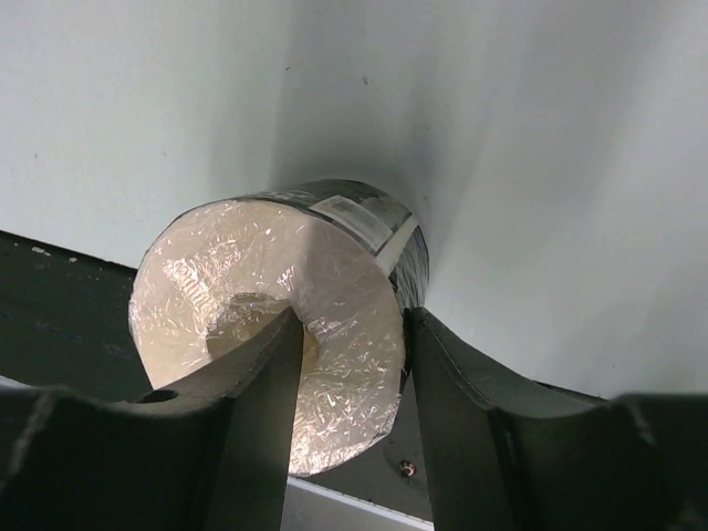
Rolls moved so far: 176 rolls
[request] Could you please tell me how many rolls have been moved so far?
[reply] 176 rolls
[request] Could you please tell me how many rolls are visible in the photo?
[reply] There is one roll in the photo.
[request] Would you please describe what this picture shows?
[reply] A dark two-fingered gripper is at a plastic-wrapped roll with a pale end and a dark side, next to a plain white surface.
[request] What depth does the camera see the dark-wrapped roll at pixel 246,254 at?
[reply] It's 0.134 metres away.
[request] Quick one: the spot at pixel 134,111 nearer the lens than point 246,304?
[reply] No.
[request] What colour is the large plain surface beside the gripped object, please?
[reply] White or light grey
